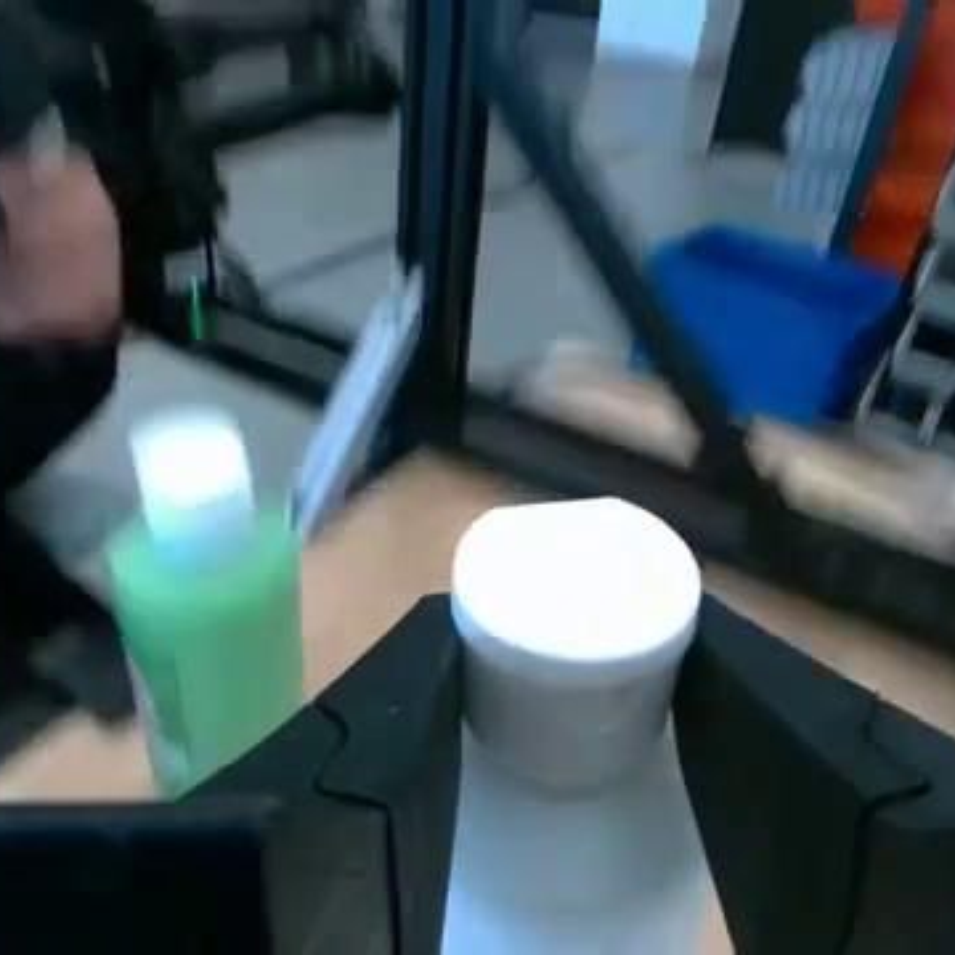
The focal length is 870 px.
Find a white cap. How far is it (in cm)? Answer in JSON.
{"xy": [574, 571], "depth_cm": 9.3}
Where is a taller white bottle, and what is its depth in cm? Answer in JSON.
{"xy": [582, 871], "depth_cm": 9.6}
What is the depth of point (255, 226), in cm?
305.9
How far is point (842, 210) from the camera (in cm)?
220.8
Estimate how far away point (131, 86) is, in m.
0.524
